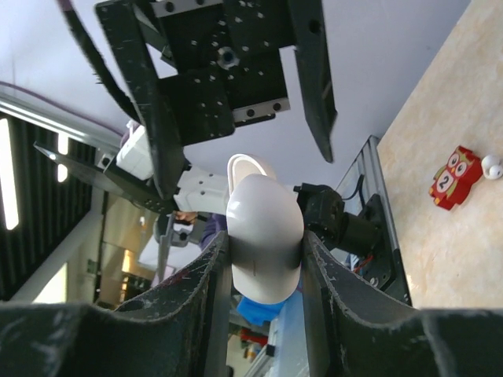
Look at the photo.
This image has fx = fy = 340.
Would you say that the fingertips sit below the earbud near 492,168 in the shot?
Yes
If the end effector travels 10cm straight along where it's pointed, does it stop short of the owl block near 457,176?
Yes
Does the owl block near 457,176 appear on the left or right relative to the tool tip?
right
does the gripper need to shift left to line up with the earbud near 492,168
No
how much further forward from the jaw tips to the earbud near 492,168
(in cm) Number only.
16.3
